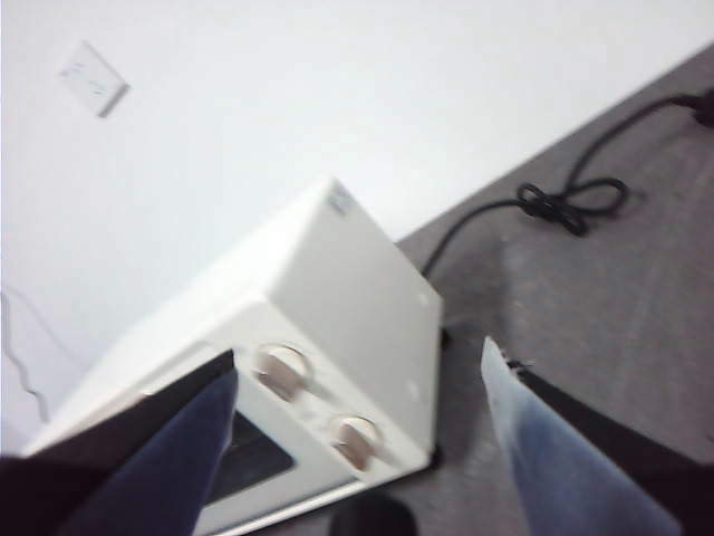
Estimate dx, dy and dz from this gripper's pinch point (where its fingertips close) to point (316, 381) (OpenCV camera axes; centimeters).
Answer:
(-3.5, 4.9, 22.0)

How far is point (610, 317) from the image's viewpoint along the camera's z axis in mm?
395

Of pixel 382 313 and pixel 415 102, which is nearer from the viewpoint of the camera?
pixel 382 313

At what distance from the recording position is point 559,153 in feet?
2.238

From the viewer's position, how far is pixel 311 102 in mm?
758

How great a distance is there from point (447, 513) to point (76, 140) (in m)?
0.847

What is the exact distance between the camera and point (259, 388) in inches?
14.12

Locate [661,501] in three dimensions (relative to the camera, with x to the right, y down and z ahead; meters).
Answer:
(0.040, 0.032, 0.069)

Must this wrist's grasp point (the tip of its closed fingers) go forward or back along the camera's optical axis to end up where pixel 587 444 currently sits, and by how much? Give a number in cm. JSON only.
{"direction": "back", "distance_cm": 3.8}

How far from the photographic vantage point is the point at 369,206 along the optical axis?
0.839 metres

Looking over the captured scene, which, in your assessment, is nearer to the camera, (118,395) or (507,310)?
(118,395)

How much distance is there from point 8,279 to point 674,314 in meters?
1.204

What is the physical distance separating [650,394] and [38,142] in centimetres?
98.4

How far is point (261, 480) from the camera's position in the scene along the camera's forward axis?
1.376 ft

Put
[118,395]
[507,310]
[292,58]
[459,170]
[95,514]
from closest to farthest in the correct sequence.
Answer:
[95,514], [118,395], [507,310], [292,58], [459,170]

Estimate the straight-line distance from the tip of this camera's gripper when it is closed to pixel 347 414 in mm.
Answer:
244

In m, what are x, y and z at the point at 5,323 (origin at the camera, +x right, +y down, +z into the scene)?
(-0.824, 0.130, 1.152)

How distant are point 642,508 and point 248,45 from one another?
776mm

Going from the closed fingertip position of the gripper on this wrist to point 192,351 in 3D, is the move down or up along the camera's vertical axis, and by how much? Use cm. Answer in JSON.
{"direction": "down", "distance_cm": 2.9}

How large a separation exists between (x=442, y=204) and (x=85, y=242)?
2.259ft

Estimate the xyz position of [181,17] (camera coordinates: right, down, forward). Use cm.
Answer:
(-26.6, -35.9, 72.8)

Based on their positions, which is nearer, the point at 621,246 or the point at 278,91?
the point at 621,246

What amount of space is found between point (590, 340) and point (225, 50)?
637 millimetres

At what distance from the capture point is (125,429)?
0.086 m

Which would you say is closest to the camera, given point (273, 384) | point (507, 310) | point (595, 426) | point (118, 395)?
point (595, 426)

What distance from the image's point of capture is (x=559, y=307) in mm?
446

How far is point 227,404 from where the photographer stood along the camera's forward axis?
117 millimetres
